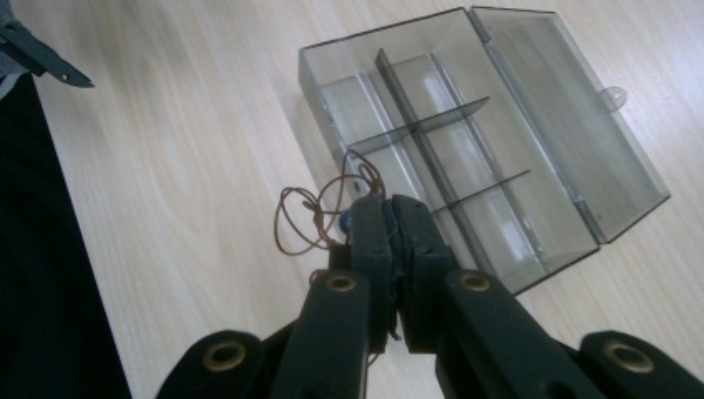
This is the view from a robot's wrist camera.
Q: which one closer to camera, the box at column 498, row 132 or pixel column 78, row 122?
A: pixel column 78, row 122
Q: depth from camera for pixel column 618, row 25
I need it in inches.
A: 12.9in
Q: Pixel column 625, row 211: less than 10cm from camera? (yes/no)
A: no
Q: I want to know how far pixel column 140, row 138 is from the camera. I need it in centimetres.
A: 23.2cm
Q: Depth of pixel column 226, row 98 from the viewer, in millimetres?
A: 249mm
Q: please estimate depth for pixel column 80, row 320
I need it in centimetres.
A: 21.5cm
